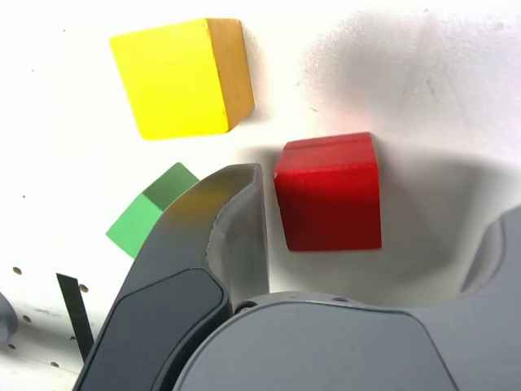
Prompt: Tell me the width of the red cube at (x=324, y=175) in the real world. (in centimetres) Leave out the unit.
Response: 3.9

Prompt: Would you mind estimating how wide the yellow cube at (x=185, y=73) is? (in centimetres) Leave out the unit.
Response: 5.2

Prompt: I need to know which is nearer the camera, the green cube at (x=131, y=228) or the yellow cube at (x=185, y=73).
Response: yellow cube

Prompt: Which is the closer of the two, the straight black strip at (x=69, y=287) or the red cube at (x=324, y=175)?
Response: red cube

